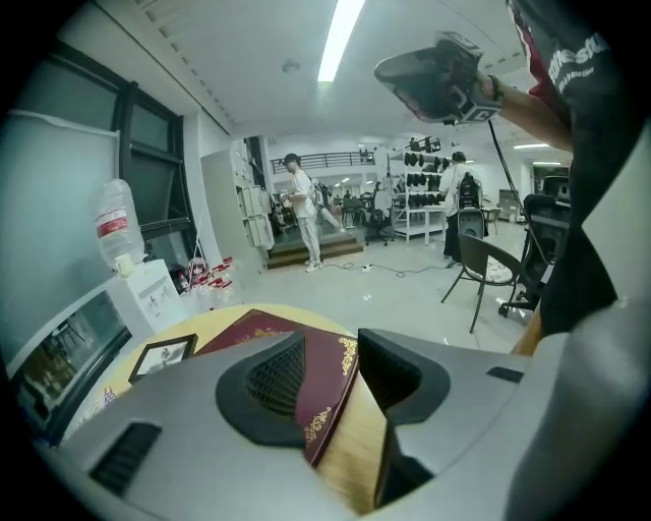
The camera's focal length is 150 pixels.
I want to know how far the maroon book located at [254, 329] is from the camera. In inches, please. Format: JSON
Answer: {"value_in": 9.5}
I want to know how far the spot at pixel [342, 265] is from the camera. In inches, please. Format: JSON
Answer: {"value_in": 95.3}
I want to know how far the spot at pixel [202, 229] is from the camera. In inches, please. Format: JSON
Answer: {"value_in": 66.1}
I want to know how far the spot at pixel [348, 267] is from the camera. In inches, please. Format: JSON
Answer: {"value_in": 91.2}
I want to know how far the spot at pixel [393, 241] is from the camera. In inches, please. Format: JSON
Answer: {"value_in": 124.4}
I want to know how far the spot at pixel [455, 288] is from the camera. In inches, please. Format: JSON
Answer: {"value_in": 53.2}
